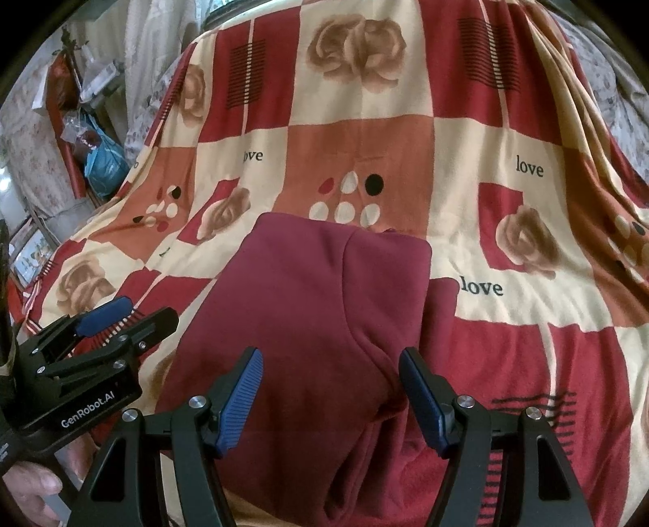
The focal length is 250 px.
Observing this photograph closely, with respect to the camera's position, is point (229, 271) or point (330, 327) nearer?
point (330, 327)

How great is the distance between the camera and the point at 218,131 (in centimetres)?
43.1

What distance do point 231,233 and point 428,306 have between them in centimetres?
33.1

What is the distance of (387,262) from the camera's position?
0.186 meters

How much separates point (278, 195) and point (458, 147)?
11.87 inches

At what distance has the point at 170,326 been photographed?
136 mm

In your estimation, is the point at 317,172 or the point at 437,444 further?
the point at 317,172

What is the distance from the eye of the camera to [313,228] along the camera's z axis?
0.789ft

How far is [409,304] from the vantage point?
0.155 m

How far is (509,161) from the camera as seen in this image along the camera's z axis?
0.875 ft

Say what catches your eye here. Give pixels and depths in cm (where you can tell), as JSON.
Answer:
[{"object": "blanket", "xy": [507, 122], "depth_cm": 24.4}, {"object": "blue bag", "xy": [102, 162]}, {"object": "dark red garment", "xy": [308, 308], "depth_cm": 17.0}]

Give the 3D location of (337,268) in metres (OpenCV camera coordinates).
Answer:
(0.009, -0.013, 0.195)

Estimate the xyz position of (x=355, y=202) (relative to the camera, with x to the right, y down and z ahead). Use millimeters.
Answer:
(42, -121, 355)

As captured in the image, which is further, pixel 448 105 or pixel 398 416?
pixel 448 105

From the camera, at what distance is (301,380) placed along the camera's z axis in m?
0.132

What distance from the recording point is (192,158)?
1.521 feet

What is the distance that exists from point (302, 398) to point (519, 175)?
0.407 meters

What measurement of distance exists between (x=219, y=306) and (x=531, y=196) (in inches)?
16.96
